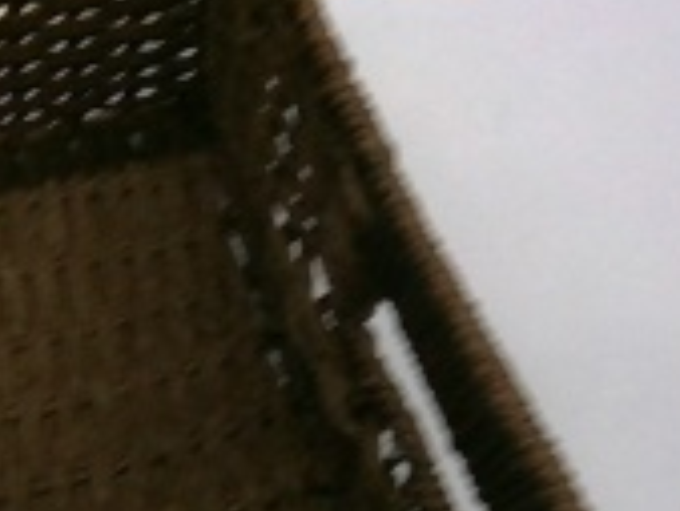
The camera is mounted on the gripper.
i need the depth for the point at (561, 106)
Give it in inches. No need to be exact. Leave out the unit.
15
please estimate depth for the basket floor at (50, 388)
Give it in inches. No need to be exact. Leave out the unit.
11
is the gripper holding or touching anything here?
no gripper is visible, so nothing can be seen being held or touched.
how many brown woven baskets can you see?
just one
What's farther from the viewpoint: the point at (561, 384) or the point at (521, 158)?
point at (521, 158)
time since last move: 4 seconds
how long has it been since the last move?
it's been 4 seconds since the last move.
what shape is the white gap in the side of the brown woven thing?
it's a long, narrow strip running diagonally.
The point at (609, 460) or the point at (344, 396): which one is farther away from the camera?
point at (609, 460)
